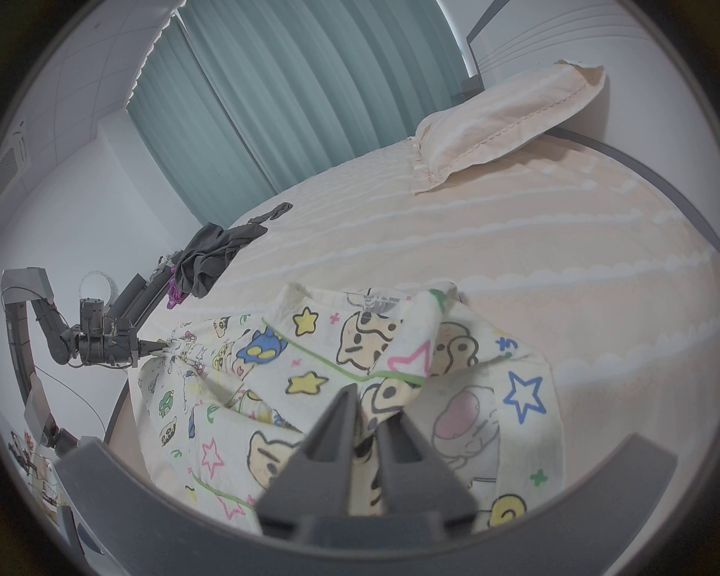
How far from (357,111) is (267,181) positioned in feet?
3.308

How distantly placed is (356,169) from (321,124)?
92.1 centimetres

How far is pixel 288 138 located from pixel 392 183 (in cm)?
145.4

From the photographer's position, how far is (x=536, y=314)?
4.10 inches

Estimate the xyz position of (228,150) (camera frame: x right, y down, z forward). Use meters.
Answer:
(-1.234, -1.284, 1.355)

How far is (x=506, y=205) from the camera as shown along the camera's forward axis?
189mm

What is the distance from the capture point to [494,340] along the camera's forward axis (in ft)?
0.296

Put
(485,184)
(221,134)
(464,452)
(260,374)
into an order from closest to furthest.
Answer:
(464,452), (260,374), (485,184), (221,134)

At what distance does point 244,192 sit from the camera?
5.467 feet

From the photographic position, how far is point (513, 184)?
215 mm

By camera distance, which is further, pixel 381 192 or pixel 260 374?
pixel 381 192

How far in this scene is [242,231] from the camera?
0.538 metres

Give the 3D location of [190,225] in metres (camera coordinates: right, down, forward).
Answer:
(-2.269, -0.833, 2.009)

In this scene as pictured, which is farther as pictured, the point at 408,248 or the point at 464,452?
the point at 408,248

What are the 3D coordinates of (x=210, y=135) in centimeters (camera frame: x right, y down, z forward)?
(-140.0, -143.6, 122.6)

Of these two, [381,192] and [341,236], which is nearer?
[341,236]

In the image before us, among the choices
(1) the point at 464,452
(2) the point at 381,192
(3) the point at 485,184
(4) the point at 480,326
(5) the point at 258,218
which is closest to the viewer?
(1) the point at 464,452

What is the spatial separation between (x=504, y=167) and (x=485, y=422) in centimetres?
38.3

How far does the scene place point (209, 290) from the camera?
0.425 metres

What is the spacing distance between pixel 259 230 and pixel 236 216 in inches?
72.57

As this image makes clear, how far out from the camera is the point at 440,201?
0.827ft

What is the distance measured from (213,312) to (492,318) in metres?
0.423

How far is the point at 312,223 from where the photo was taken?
39.5 cm
